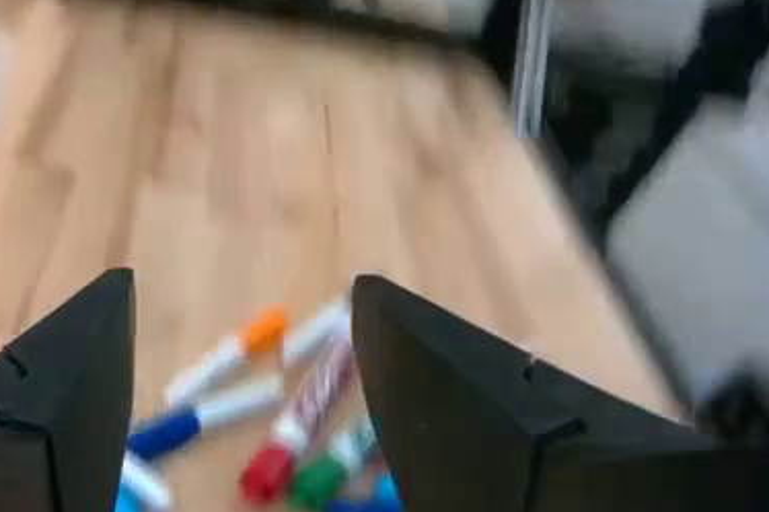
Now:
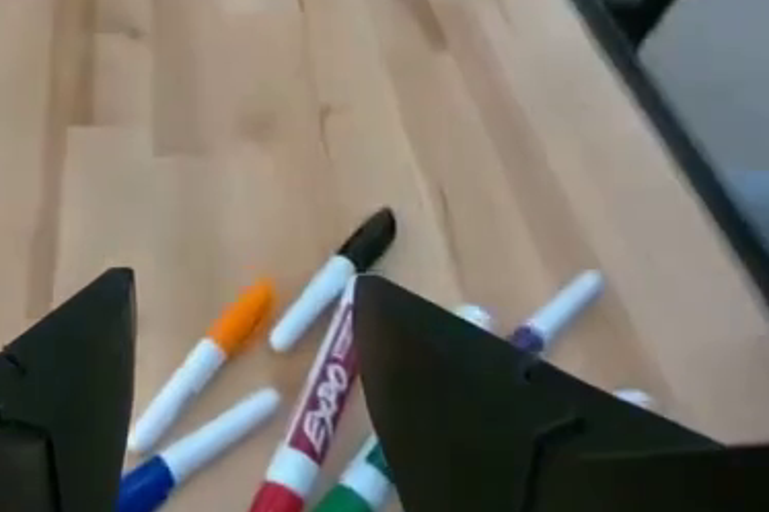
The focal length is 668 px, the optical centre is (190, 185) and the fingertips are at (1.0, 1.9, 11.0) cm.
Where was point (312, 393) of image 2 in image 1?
[311, 390]
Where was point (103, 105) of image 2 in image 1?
[169, 177]
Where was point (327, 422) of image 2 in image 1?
[321, 411]
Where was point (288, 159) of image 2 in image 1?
[310, 239]
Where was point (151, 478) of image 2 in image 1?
[183, 420]
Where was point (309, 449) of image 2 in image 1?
[305, 426]
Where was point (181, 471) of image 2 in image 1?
[207, 423]
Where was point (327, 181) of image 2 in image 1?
[336, 257]
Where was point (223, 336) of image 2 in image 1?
[245, 339]
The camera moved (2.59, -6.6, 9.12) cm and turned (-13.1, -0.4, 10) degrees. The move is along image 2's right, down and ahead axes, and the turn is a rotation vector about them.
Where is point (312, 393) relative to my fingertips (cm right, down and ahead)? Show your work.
In image 1: (311, 390)
Lens distortion: small
With the camera's turn undone = (311, 390) rotated by (13.1, 0.4, -10) degrees = (331, 209)
Shift in y = 209 - 393 = -184 px
Pixels from centre = 209 - 185 = 24 px
Depth = (focal length · move down - pixels from centre · move ahead) / shift = (668 · (-6.6) - 24 · 9.12) / (-184) = (-4408.8 - 218.88) / (-184) = -4627.68 / (-184) = 25.2 cm
Right of the camera = (x - centre x) · depth / focal length = (312 - 190) · 25.2 / 668 = 4.6 cm
Down from the camera = (y - centre y) · depth / focal length = (393 - 185) · 25.2 / 668 = 7.8 cm
Offset = (right, down, depth) - fingertips = (4.6, 7.8, 25.2) - (1.0, 1.9, 11.0) = (3.6, 5.9, 14.2) cm
If I closed now, would that point be between the fingertips? no
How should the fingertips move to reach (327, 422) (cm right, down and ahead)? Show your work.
In image 1: (321, 411)
Lens distortion: small
With the camera's turn undone = (321, 411) rotated by (13.1, 0.4, -10) degrees = (343, 226)
Shift in y = 226 - 422 = -196 px
Pixels from centre = 226 - 185 = 41 px
Depth = (focal length · move down - pixels from centre · move ahead) / shift = (668 · (-6.6) - 41 · 9.12) / (-196) = (-4408.8 - 373.92) / (-196) = -4782.72 / (-196) = 24.4 cm
Right of the camera = (x - centre x) · depth / focal length = (327 - 190) · 24.4 / 668 = 5.0 cm
Down from the camera = (y - centre y) · depth / focal length = (422 - 185) · 24.4 / 668 = 8.7 cm
Offset = (right, down, depth) - fingertips = (5.0, 8.7, 24.4) - (1.0, 1.9, 11.0) = (4.0, 6.8, 13.4) cm
If I closed now, would that point be between the fingertips? no
